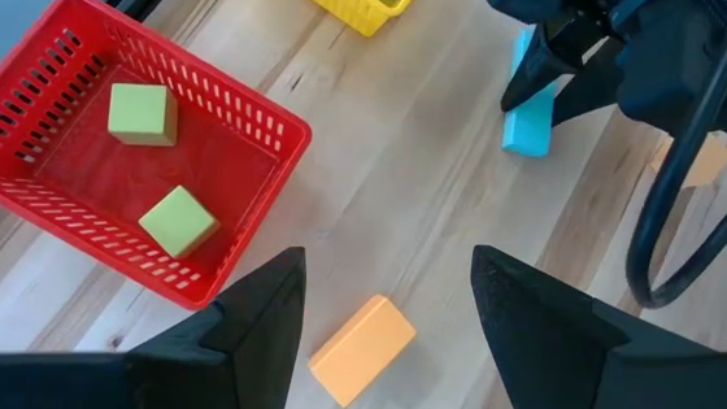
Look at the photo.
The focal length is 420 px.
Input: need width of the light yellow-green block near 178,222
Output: Around 3.0 cm
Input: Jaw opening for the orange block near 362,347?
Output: Around 3.3 cm
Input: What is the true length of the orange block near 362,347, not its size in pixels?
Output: Around 6.0 cm
